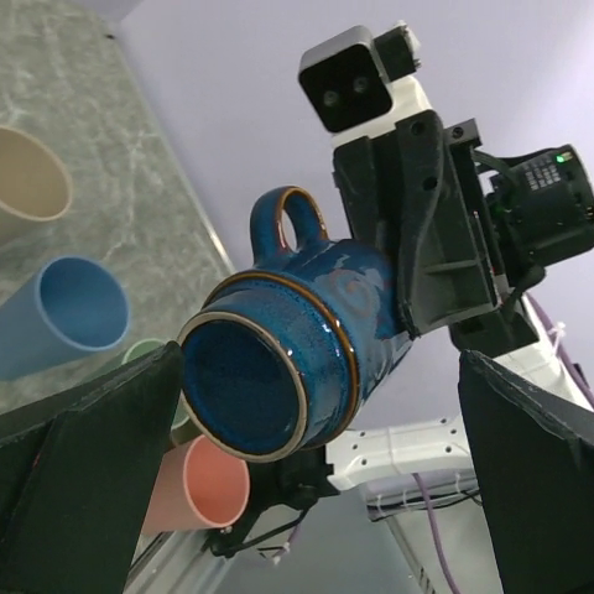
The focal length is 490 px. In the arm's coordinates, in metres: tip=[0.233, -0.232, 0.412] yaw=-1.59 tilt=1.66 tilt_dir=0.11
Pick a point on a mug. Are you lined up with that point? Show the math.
Mug: pixel (302, 334)
Spot straight below the gripper: (318, 357)
Gap right in the image: about -0.019 m
Gap up in the image: about -0.010 m, after correcting for the viewing angle (in raw pixels, the point is above the landing spot)
Image right, in the arm's axes = (cos(yaw), sin(yaw)) = (cos(-1.59), sin(-1.59)) = (-0.019, -1.000)
Image up, in the arm's axes = (-sin(yaw), cos(yaw)) = (1.000, -0.019)
Move = gap right * image right + gap up * image up = -0.019 * (-0.019, -1.000) + (-0.010) * (1.000, -0.019) = (-0.010, 0.019) m
New position = tip + move = (0.233, -0.232) + (-0.010, 0.019) = (0.223, -0.213) m
Length of the move = sqrt((-0.010)^2 + 0.019^2) = 0.021 m
Lined up (within 0.02 m)? 0.021 >= 0.02, so no
